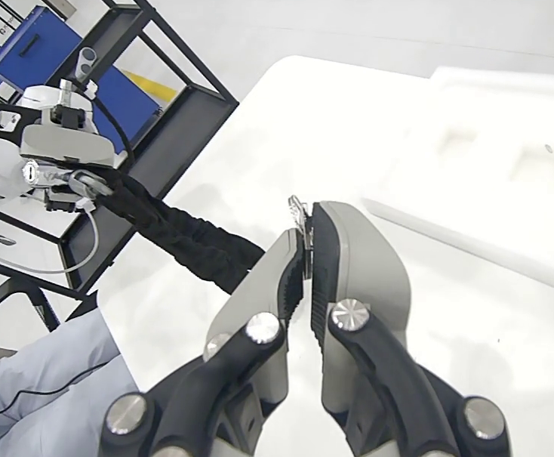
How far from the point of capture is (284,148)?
599mm

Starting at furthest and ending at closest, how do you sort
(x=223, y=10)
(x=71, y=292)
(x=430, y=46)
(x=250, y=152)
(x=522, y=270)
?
(x=223, y=10) → (x=430, y=46) → (x=71, y=292) → (x=250, y=152) → (x=522, y=270)

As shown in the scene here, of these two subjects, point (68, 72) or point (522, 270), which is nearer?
point (522, 270)

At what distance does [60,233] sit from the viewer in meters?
2.464

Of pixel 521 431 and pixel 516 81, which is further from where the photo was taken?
pixel 516 81

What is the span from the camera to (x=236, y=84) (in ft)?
6.899

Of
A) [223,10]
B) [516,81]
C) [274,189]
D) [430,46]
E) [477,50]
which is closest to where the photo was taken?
[516,81]

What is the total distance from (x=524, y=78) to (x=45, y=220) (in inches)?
119.41

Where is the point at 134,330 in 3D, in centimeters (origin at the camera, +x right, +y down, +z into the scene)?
(-23.4, 16.5, 59.7)

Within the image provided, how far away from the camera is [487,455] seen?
6.1cm

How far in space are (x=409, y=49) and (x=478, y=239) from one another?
138.9 cm

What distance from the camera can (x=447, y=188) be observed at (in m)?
0.371

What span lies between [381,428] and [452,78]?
0.462m

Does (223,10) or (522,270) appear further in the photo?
(223,10)

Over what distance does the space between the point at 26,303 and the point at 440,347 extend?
2403mm

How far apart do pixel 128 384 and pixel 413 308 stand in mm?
549

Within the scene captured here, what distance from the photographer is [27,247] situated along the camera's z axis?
254.7 centimetres

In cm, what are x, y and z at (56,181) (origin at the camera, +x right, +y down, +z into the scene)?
(-17.9, -3.7, 30.3)

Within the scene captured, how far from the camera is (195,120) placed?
4.228 ft

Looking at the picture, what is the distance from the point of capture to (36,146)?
27.7cm

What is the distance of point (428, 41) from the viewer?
1.392m

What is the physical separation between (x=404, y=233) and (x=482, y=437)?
1.202 feet

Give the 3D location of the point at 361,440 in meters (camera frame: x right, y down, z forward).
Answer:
(0.019, 0.050, 0.082)
